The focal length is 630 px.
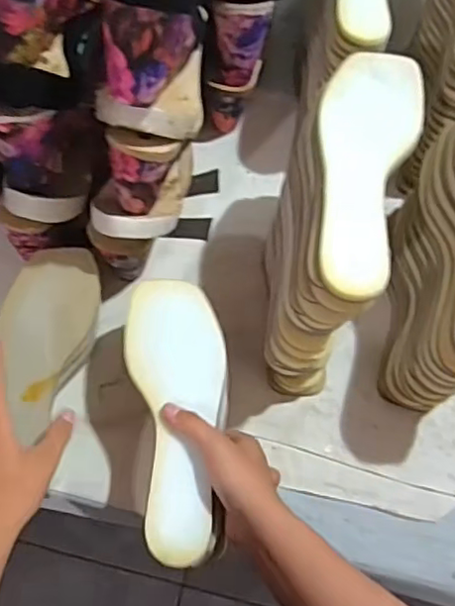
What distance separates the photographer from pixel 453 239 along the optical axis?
0.562 m

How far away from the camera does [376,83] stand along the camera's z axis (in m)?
0.546

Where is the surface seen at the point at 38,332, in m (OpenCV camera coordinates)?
(-0.174, 0.027, 0.564)

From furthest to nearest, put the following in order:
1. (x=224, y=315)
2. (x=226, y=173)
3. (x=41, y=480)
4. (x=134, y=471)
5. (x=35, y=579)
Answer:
(x=35, y=579)
(x=226, y=173)
(x=224, y=315)
(x=134, y=471)
(x=41, y=480)

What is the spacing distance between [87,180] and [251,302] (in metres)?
0.210

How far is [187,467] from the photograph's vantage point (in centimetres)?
48.9

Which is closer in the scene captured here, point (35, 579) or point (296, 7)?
point (296, 7)

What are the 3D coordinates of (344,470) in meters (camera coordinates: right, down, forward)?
(0.110, 0.159, 0.595)

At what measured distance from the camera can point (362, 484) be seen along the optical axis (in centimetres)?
59.3

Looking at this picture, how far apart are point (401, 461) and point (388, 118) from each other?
31.9cm

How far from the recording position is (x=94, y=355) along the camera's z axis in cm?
61.7

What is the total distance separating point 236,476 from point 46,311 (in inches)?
9.50

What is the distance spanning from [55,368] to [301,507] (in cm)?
25.8

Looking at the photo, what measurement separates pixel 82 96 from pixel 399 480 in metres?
0.451

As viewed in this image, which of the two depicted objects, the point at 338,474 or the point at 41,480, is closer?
the point at 41,480

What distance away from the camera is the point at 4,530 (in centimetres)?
42.3

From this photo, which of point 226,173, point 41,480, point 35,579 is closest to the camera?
point 41,480

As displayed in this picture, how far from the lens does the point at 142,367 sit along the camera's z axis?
52.9cm

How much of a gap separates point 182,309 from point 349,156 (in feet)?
0.606

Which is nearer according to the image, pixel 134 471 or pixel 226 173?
pixel 134 471

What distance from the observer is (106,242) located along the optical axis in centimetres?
58.4

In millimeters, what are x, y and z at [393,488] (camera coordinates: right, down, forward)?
(155, 175, 595)

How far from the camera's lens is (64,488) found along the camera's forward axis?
1.845 ft
